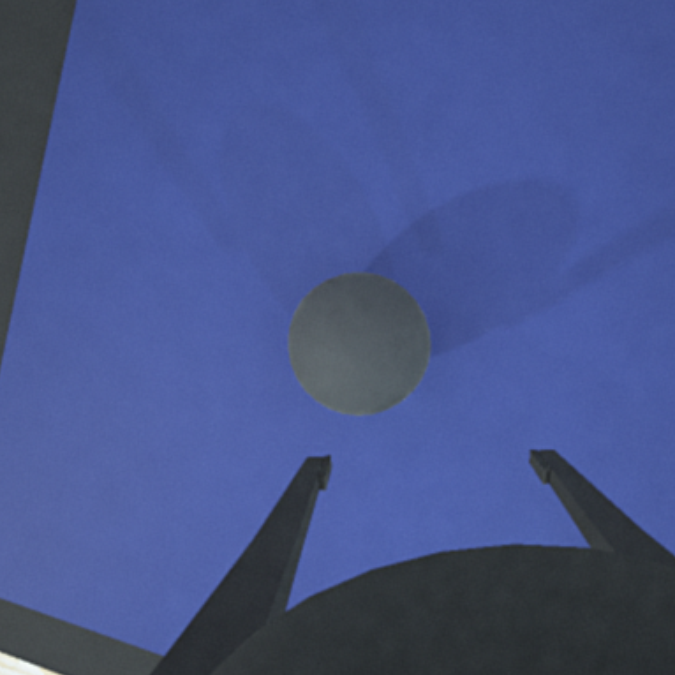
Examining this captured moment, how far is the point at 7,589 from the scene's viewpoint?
22.2 cm

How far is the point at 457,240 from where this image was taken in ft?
0.57

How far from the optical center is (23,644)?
0.23 m

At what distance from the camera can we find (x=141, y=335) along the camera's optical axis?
19.4 cm

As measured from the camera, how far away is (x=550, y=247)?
168mm

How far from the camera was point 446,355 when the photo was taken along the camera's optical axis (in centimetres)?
17.9

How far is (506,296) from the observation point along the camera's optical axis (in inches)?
6.81

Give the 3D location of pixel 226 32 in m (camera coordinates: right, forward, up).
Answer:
(-0.034, 0.173, 0.096)

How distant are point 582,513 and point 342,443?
0.339ft

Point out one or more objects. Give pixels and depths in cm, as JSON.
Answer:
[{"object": "ball", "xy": [358, 344], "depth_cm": 13.6}]

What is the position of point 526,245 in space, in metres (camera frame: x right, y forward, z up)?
(0.067, 0.169, 0.032)

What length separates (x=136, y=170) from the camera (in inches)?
7.24
